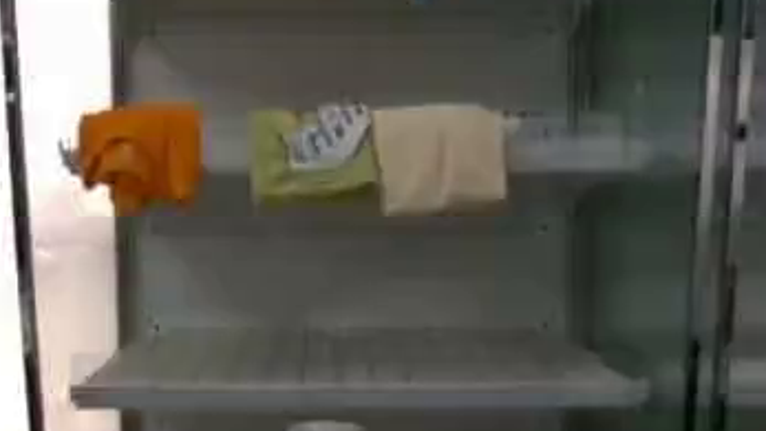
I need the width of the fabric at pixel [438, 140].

188 mm

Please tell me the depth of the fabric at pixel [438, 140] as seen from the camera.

Around 1090 mm.

